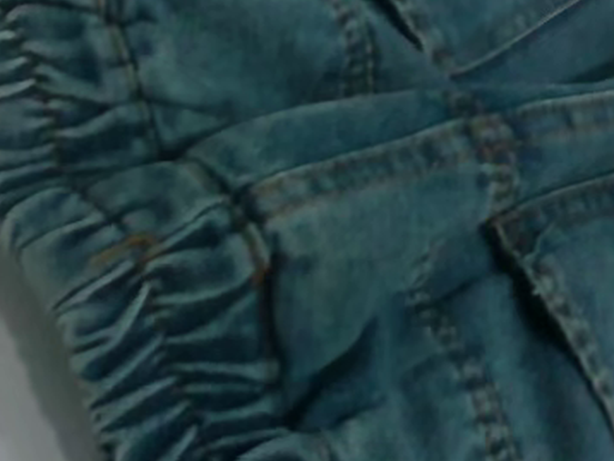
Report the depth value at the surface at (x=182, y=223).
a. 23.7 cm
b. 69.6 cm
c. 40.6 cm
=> a. 23.7 cm
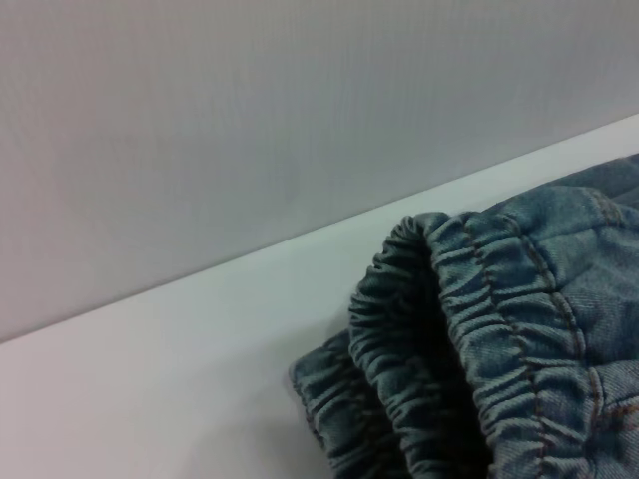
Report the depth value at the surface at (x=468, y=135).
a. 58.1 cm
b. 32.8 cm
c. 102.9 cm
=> b. 32.8 cm
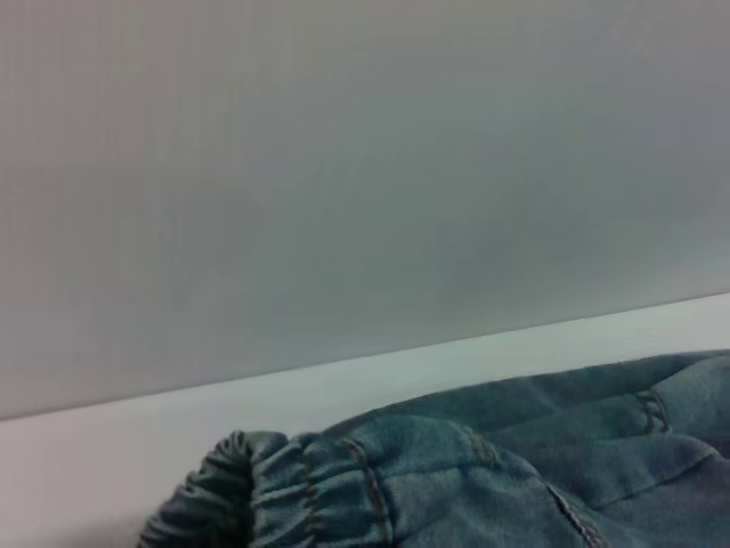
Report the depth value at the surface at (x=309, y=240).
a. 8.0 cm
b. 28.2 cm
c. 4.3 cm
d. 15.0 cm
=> b. 28.2 cm
